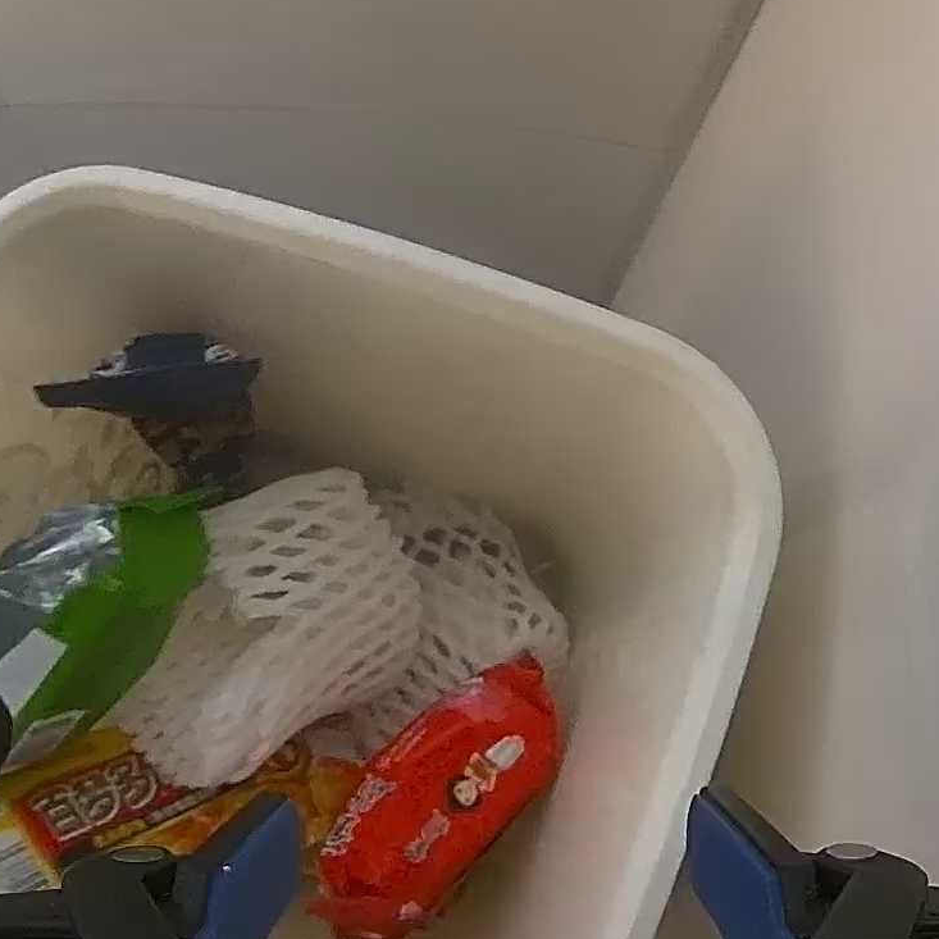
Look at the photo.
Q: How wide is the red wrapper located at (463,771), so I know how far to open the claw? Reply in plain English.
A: About 1.8 inches.
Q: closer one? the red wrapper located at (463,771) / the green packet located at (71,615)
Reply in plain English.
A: The green packet.
